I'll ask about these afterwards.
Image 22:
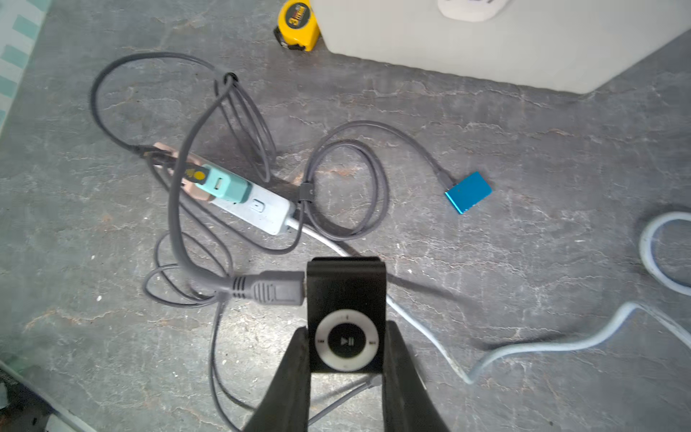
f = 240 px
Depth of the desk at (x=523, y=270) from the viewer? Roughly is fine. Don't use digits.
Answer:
ten inches
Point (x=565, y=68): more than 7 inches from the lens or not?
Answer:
yes
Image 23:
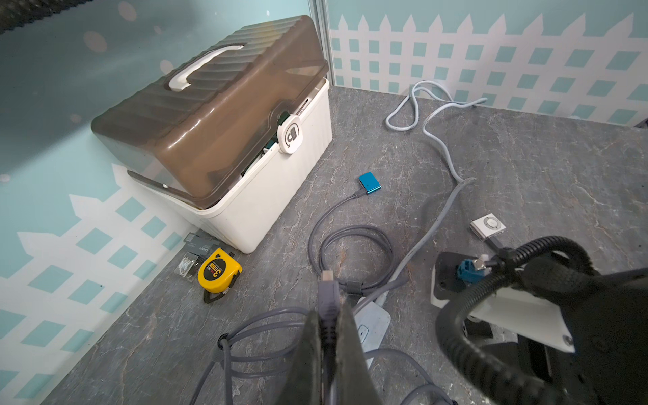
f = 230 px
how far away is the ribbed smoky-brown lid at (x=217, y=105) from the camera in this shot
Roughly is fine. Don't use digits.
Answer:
ten inches
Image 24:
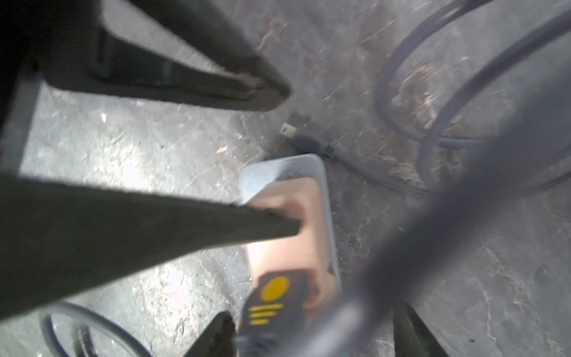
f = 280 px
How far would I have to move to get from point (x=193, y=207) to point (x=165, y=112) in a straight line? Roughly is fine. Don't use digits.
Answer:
five inches
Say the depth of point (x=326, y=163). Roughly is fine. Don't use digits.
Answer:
seven inches
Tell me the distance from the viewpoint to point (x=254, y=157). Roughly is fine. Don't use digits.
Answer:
seven inches
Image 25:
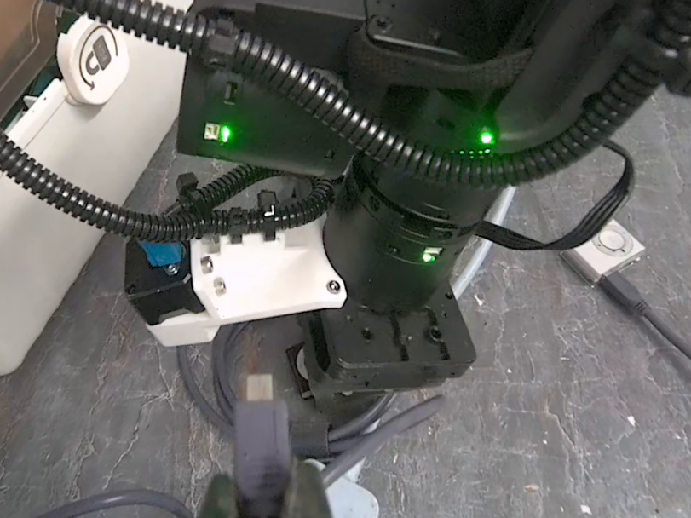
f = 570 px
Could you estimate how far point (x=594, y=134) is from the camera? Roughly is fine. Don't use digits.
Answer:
six inches
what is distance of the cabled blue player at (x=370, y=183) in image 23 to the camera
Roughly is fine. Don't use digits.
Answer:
seventeen inches
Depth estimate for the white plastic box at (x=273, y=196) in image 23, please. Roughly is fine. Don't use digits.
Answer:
fifteen inches
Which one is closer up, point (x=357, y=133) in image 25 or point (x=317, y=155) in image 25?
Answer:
point (x=357, y=133) in image 25
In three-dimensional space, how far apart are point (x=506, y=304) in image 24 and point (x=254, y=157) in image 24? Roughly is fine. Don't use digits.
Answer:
seven inches
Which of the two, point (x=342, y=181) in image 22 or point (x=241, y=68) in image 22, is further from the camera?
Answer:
point (x=241, y=68) in image 22
